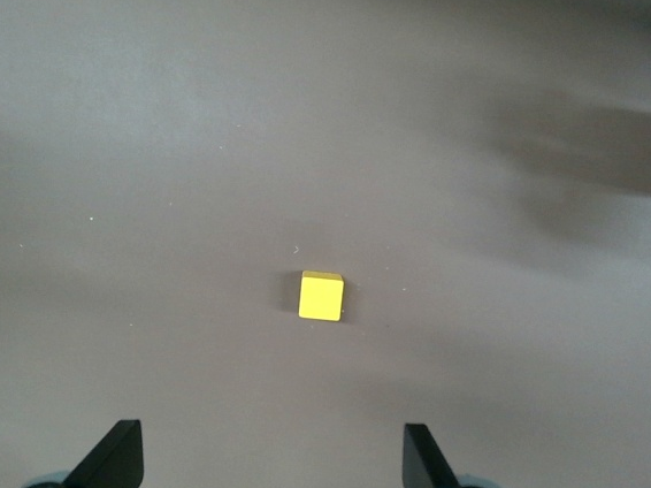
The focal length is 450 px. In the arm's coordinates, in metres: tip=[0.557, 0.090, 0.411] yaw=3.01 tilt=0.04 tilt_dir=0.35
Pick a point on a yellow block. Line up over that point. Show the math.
Yellow block: pixel (322, 288)
Where the gripper would land: (305, 280)
Offset right in the image ≈ 0.020 m
Offset up in the image ≈ -0.009 m
Image right, in the arm's axes = (cos(yaw), sin(yaw)) = (cos(3.01), sin(3.01)) = (-0.991, 0.131)
Image up, in the arm's axes = (-sin(yaw), cos(yaw)) = (-0.131, -0.991)
Move = offset right × image right + offset up × image up = 0.020 × (-0.991, 0.131) + (-0.009) × (-0.131, -0.991) = (-0.019, 0.012) m
Target = tip + move = (0.557, 0.090) + (-0.019, 0.012) = (0.538, 0.102) m
Length of the move = √((-0.019)² + 0.012²) = 0.022 m
Lined up before moving (within 0.02 m)? 0.022 ≥ 0.02, so no
